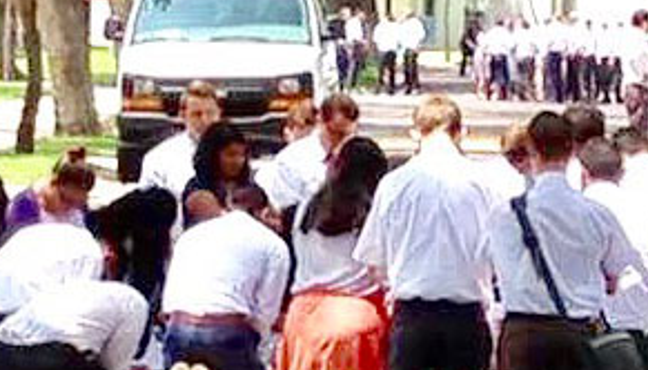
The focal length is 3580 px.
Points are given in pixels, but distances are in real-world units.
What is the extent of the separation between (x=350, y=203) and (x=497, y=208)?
135 centimetres

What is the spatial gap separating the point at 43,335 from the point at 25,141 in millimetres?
24221

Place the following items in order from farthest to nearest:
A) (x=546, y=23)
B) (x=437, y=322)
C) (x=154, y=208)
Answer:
(x=546, y=23) > (x=154, y=208) > (x=437, y=322)

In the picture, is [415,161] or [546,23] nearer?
[415,161]

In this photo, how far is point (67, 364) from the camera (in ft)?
57.1

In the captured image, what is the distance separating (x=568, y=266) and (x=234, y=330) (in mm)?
2560

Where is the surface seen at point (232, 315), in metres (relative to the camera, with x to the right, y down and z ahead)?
(-0.45, 0.64, 17.54)

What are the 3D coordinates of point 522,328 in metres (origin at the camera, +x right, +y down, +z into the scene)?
(0.86, 0.62, 15.56)

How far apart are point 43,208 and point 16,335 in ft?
3.72

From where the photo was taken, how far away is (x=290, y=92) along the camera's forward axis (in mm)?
35269

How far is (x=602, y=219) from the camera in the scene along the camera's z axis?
15.6m

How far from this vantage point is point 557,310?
15.5m

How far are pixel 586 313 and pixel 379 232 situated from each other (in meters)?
1.12

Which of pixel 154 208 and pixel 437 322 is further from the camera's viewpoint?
pixel 154 208

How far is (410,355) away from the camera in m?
15.9

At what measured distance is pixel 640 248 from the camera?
1681cm

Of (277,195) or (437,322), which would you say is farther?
(277,195)

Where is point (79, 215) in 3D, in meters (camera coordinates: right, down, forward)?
(-1.25, 0.15, 18.37)

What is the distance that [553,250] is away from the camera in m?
15.5

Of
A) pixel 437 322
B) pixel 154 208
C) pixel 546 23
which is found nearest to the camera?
pixel 437 322

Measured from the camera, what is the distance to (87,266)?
17.7 m

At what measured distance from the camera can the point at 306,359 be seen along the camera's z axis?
56.0ft

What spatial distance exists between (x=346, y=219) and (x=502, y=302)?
1.41m
